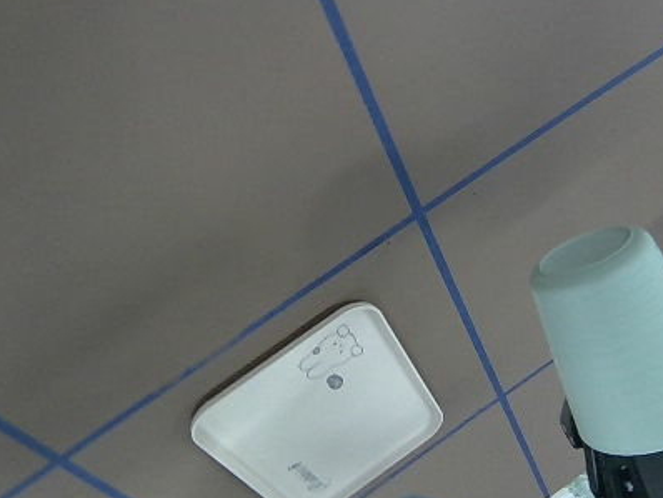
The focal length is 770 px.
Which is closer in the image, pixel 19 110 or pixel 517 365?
pixel 19 110

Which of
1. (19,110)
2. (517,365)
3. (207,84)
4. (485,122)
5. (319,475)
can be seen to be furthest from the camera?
(517,365)

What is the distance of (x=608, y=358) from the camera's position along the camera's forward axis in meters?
0.47

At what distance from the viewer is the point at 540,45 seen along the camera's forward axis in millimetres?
657

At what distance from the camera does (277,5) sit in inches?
20.36

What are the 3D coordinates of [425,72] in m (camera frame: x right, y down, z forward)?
(0.075, -0.141, 0.611)

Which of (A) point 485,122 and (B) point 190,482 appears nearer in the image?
(A) point 485,122

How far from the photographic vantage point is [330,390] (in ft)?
2.55

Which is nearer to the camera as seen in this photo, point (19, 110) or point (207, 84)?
point (19, 110)

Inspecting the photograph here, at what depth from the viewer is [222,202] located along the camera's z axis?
587mm

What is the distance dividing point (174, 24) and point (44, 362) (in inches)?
10.89

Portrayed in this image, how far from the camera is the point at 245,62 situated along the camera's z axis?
529mm

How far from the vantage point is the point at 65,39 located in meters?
0.46

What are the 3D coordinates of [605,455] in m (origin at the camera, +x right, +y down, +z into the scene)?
(0.171, 0.129, 0.486)

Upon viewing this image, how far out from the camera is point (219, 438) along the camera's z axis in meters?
0.73

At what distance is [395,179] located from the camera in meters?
0.66

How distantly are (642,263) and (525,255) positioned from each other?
347 millimetres

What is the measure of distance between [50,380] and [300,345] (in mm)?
221

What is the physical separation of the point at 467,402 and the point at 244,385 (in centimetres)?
33.1

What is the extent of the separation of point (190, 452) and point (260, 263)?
211mm

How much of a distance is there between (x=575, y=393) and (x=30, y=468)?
44.0 cm

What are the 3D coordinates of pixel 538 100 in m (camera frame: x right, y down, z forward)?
(0.188, -0.134, 0.694)

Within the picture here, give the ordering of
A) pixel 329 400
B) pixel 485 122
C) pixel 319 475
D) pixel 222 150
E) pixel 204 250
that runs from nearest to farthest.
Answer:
pixel 222 150 < pixel 204 250 < pixel 485 122 < pixel 329 400 < pixel 319 475
